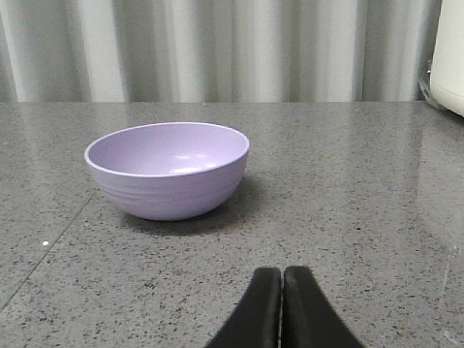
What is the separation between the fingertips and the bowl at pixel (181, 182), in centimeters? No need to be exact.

Measured from the fingertips, the bowl at pixel (181, 182) is 24 cm away.

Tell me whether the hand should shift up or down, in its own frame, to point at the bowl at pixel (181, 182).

In the gripper frame, pointing straight at the bowl at pixel (181, 182) requires the gripper to move down.

